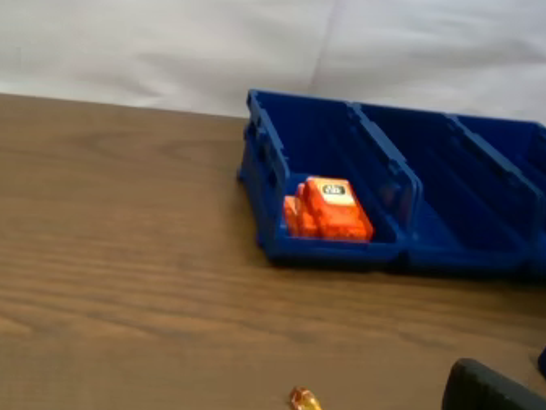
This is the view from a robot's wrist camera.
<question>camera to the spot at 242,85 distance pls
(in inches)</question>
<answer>About 23.5 inches.</answer>
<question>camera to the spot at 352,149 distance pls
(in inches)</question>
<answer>About 18.9 inches.</answer>
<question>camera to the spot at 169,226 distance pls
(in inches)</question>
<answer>About 16.3 inches.</answer>
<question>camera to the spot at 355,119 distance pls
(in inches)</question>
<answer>About 18.9 inches.</answer>
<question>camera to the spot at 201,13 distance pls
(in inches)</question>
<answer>About 21.4 inches.</answer>
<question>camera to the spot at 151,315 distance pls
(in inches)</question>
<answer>About 13.0 inches.</answer>
